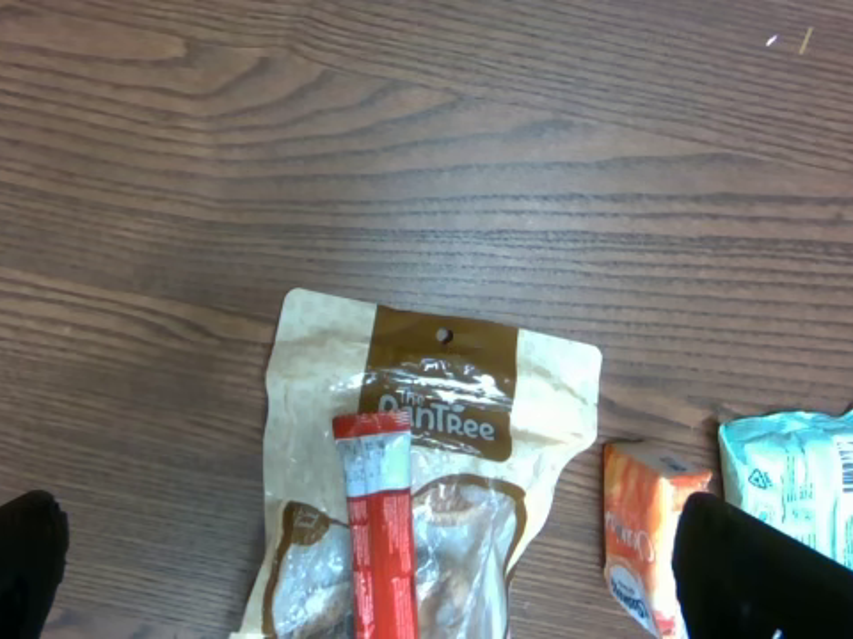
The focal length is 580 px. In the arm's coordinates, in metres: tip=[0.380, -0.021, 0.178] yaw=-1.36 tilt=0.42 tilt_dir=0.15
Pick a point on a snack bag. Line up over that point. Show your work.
Snack bag: pixel (493, 384)
Spot straight below the gripper: (351, 383)
Error right in the picture ≈ 0.065 m
Error up in the picture ≈ -0.002 m
Picture right, in the arm's axes = (cos(yaw), sin(yaw)) = (cos(-1.36), sin(-1.36)) = (0.209, -0.978)
Picture up, in the arm's axes = (-sin(yaw), cos(yaw)) = (0.978, 0.209)
Move = error right × picture right + error up × picture up = 0.065 × (0.209, -0.978) + (-0.002) × (0.978, 0.209) = (0.012, -0.064) m
Target = tip + move = (0.380, -0.021) + (0.012, -0.064) = (0.392, -0.085) m
Distance to move = √(0.012² + (-0.064)²) = 0.065 m
Lined up before the move (within 0.02 m)? 0.065 ≥ 0.02, so no
